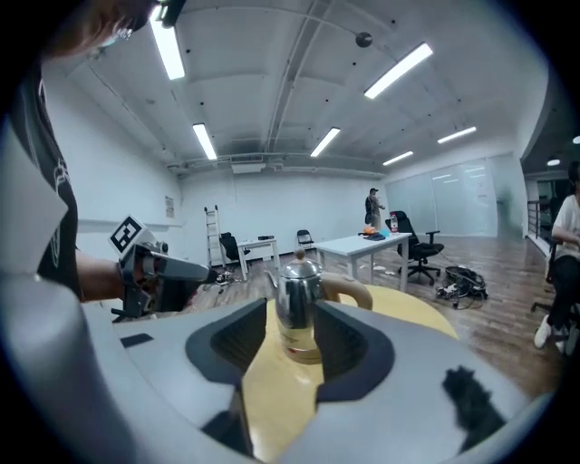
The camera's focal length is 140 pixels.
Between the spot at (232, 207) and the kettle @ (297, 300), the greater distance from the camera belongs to the spot at (232, 207).
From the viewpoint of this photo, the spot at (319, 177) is 4.77 m away.
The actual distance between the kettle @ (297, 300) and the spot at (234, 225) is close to 4.22 m.
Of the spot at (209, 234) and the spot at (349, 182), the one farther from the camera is the spot at (349, 182).
